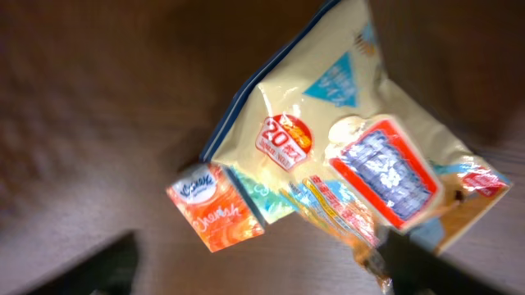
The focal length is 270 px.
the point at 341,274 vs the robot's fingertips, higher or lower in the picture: lower
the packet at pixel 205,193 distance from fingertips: 11.9cm
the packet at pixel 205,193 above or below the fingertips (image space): above
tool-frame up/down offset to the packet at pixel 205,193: down by 5.0cm
